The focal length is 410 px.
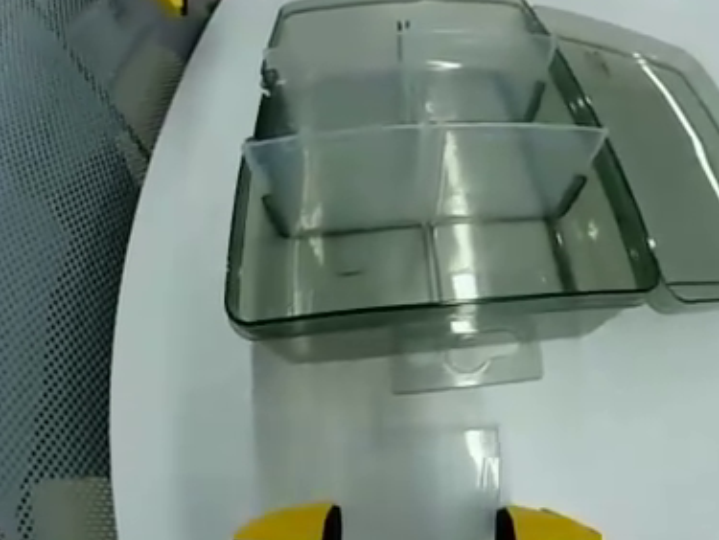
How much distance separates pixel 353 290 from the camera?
0.476 feet

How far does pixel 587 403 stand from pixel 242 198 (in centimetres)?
13.0

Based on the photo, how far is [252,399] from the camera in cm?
13.3

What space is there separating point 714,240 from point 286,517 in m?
0.178

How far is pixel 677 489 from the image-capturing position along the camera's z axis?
98 millimetres

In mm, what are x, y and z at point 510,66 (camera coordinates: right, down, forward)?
(58, -86, 144)

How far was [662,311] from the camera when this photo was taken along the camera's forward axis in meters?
0.098

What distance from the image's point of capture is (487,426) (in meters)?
0.120

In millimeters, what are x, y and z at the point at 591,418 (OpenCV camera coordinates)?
(79, 50, 116)

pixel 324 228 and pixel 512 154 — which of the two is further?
pixel 324 228

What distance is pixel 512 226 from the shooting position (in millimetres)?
150

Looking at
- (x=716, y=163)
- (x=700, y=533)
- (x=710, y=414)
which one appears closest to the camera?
(x=700, y=533)

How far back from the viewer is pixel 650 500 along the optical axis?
98 millimetres

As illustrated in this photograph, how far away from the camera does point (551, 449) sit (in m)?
0.114

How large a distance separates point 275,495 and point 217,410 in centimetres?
3.6

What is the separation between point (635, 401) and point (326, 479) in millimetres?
113

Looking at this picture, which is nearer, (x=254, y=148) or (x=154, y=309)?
(x=254, y=148)
